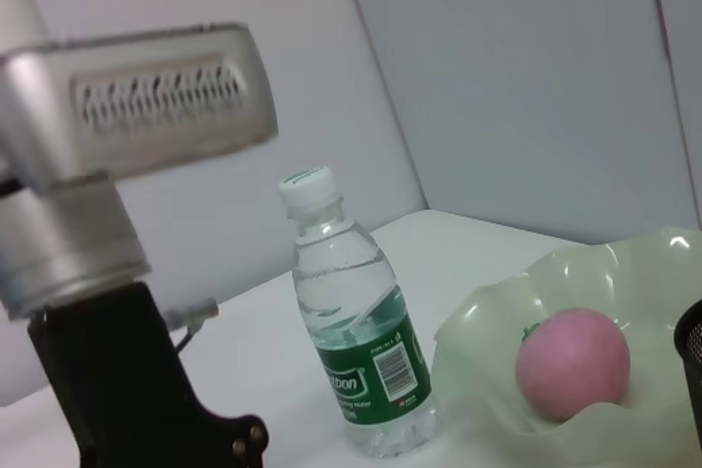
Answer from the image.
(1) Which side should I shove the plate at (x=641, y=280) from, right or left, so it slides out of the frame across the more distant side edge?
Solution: right
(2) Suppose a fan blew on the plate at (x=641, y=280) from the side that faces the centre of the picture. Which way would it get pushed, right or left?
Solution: right
